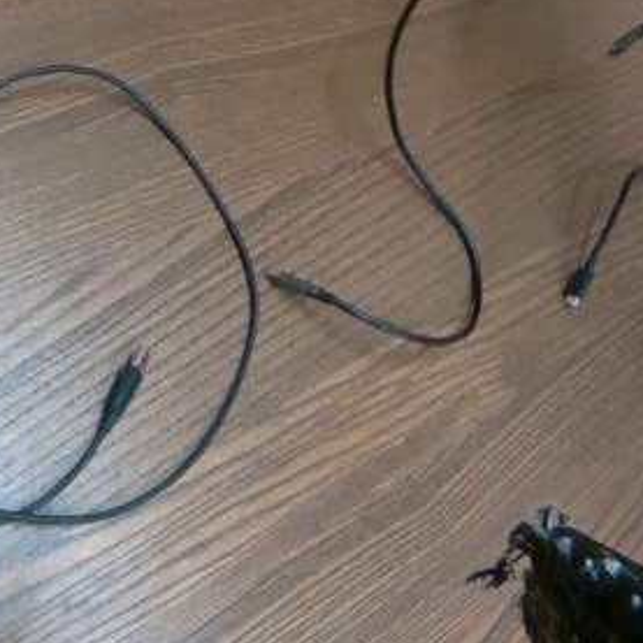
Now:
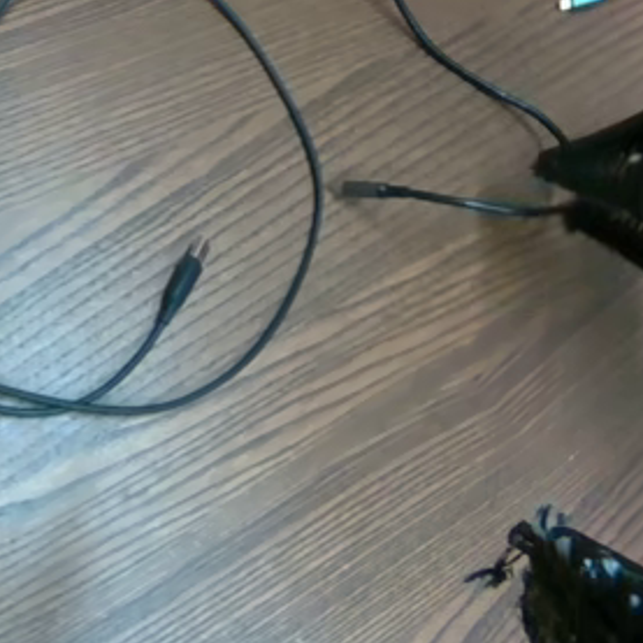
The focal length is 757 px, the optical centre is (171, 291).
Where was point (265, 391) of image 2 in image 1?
[205, 496]
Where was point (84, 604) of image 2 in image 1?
out of view
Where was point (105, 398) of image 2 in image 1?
[47, 507]
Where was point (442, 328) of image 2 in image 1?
[374, 430]
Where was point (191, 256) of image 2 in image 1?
[132, 365]
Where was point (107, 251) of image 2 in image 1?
[51, 361]
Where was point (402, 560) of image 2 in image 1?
out of view
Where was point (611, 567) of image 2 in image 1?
on the gripper
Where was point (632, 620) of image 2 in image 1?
on the gripper
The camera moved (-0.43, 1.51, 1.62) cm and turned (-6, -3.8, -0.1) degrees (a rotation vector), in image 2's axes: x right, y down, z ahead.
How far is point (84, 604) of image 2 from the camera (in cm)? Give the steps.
Same point in image 1: out of view, so can't triangulate
Depth ≈ 34.3 cm
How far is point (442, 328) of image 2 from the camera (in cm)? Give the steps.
Same point in image 1: (374, 430)
Lens distortion: small
With the camera's turn undone = (374, 430) rotated by (6, 3.8, 0.1) degrees = (426, 352)
Parallax in y = 352 − 328 = 24 px
Pixels from centre = 352 − 291 = 61 px
Depth = (focal length × move down − pixels from centre × move ahead) ÷ parallax = (757 × 1.51 − 61 × 1.62) ÷ 24 = (1143.07 − 98.82) ÷ 24 = 1044.25 ÷ 24 = 43.5 cm
